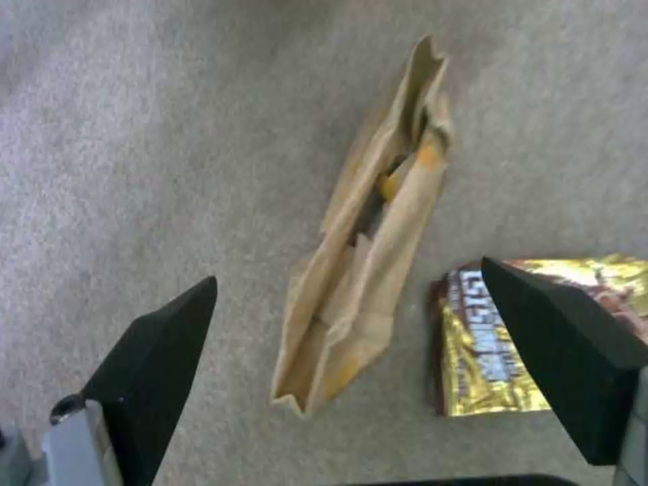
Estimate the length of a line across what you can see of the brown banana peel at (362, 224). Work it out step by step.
Actual span ≈ 6.9 cm
Edges: (326, 212), (418, 243)
Apparent span = √((418 - 326)² + (243 - 212)²) = 97 px
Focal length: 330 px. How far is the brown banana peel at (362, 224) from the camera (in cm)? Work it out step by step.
Distance = focal length · actual span / apparent span = 330 · 6.9 / 97 = 23.5 cm
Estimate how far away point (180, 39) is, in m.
0.319
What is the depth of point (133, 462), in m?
0.079
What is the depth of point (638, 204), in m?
0.235
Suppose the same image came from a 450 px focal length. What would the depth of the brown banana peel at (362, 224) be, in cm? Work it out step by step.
Distance = focal length · actual span / apparent span = 450 · 6.9 / 97 = 32.0 cm
